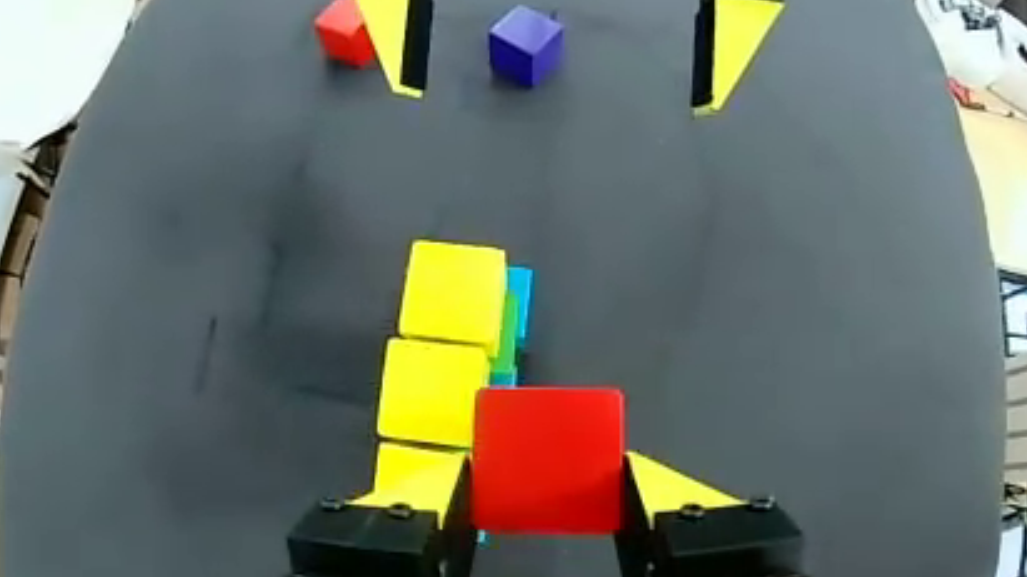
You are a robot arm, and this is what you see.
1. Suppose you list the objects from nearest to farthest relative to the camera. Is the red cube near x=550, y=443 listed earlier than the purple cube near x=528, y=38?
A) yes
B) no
A)
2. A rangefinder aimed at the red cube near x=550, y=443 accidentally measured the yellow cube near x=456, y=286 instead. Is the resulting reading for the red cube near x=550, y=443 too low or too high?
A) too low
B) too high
B)
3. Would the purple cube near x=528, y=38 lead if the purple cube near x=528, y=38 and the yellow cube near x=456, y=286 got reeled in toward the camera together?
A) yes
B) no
B)
